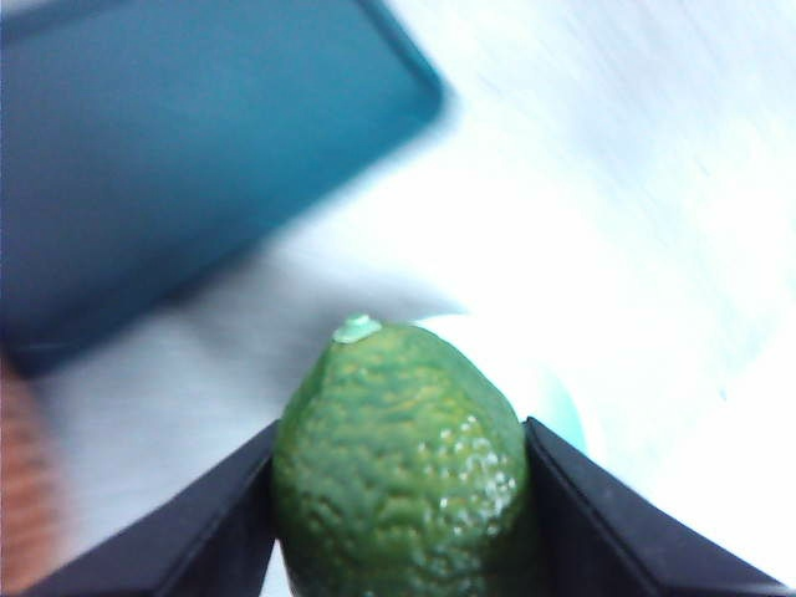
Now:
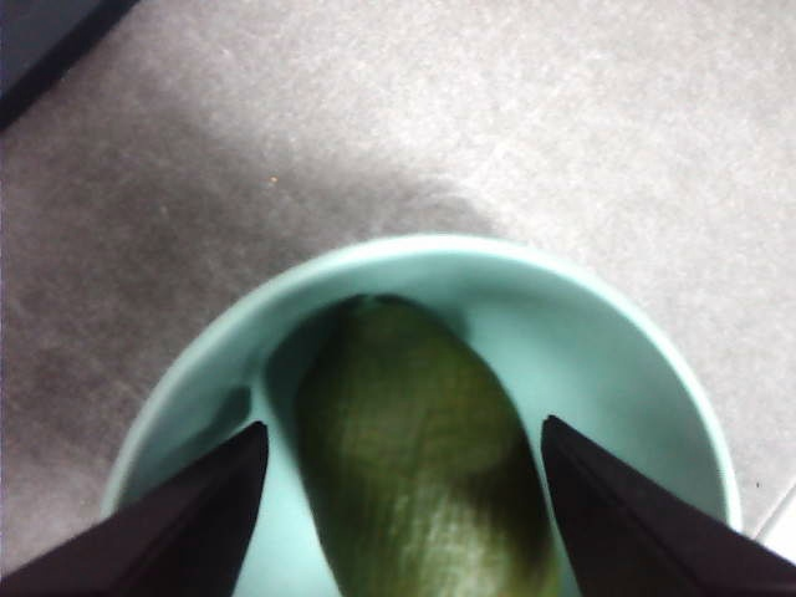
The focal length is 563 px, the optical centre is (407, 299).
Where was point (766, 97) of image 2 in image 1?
[631, 290]
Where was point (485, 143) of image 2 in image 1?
[489, 287]
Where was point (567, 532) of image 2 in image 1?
on the gripper
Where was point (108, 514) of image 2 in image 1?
on the gripper
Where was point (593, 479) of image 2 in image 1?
on the gripper
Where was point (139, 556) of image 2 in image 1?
on the gripper
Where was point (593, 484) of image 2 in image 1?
on the gripper
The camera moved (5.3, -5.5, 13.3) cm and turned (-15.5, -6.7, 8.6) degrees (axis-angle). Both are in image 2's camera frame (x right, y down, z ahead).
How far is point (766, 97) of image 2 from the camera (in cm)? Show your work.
Match in image 1: (631, 290)
Lens distortion: small
Corrected for the turn = (631, 290) rotated by (15.5, 6.7, -8.6) degrees = (709, 85)
Parallax in x = 709 - 766 = -57 px
Pixels from centre = 709 - 407 = 302 px
Depth = (focal length * move right - pixels from centre * move ahead) / parallax = (563 * 5.3 - 302 * 13.3) / (-57) = (2983.9 - 4016.6) / (-57) = -1032.7 / (-57) = 18.1 cm
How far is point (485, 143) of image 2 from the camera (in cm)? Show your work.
Match in image 1: (489, 287)
Lens distortion: small
Corrected for the turn = (489, 287) rotated by (15.5, 6.7, -8.6) degrees = (549, 109)
Parallax in x = 549 - 485 = 64 px
Pixels from centre = 549 - 407 = 142 px
Depth = (focal length * move right - pixels from centre * move ahead) / parallax = (563 * 5.3 - 142 * 13.3) / 64 = (2983.9 - 1888.6) / 64 = 1095.3 / 64 = 17.1 cm
